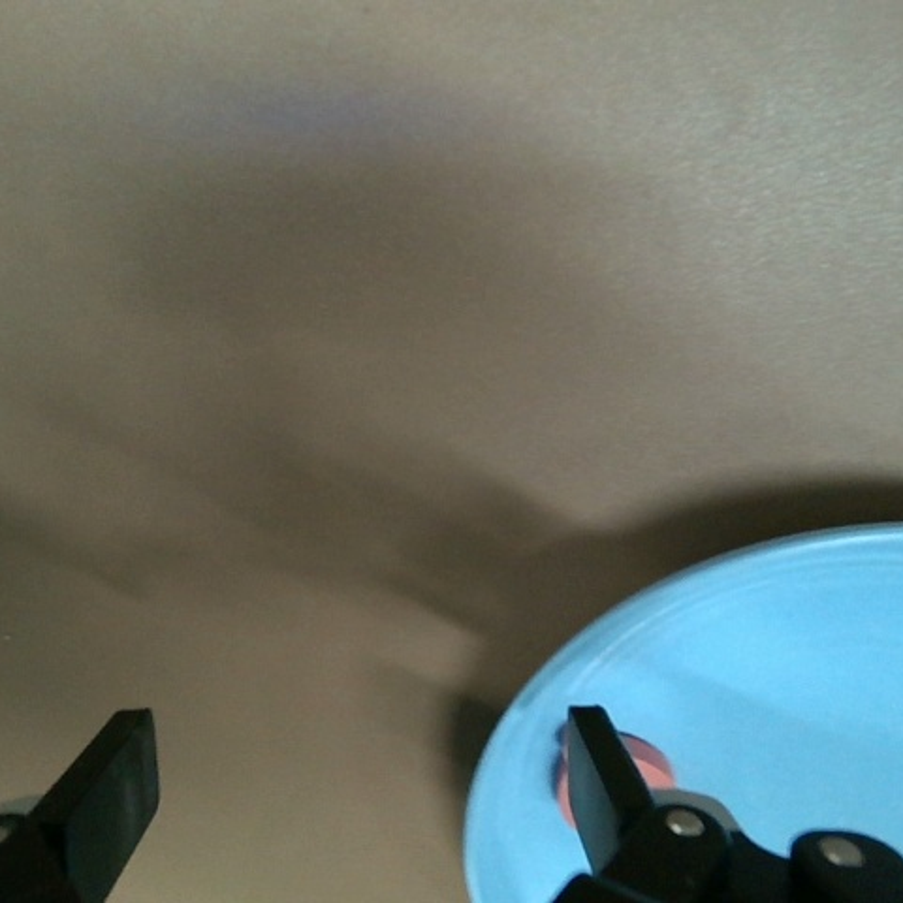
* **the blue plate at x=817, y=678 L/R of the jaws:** right
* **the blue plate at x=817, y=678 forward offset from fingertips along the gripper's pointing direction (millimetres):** 12
